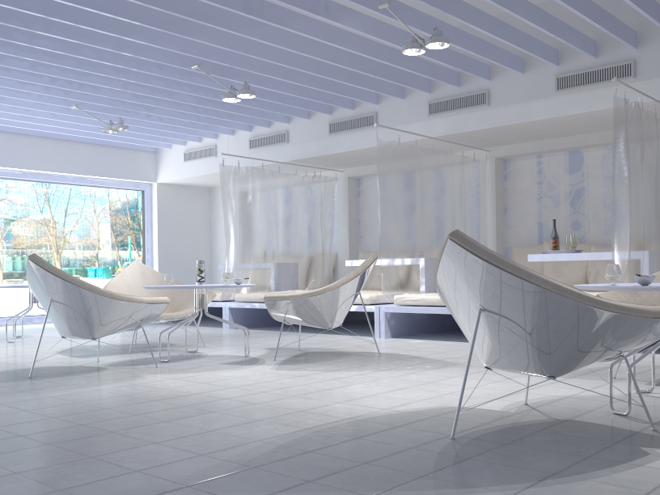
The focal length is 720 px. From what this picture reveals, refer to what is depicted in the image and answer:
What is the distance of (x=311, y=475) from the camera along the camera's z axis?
84.0 inches

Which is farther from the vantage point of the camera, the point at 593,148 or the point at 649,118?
the point at 593,148

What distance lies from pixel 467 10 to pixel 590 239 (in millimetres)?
3211

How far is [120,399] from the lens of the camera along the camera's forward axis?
3.55 metres

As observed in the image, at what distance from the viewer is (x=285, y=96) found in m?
7.87

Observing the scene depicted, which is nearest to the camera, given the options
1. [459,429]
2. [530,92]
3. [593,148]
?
[459,429]

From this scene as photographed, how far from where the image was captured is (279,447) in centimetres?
249

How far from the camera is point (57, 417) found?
10.2ft

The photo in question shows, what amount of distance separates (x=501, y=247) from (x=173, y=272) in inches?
204

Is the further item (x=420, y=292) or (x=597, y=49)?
(x=420, y=292)

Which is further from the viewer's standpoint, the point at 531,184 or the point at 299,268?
the point at 299,268

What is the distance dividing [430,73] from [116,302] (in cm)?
386

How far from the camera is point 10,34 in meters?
5.69

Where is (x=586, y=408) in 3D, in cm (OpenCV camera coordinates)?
(111, 70, 307)

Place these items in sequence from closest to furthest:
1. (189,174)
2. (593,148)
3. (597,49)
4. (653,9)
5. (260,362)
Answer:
(260,362) < (653,9) < (597,49) < (593,148) < (189,174)

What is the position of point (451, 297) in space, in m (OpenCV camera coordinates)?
(0.48, 0.20, 2.81)

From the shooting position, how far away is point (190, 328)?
8.22 meters

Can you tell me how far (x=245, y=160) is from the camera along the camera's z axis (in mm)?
9431

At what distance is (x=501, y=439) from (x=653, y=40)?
467cm

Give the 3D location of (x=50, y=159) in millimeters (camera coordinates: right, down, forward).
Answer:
(-3677, -1152, 9582)

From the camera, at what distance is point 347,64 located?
6497 mm

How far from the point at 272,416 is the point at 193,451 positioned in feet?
2.02

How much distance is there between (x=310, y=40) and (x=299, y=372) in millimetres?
3076
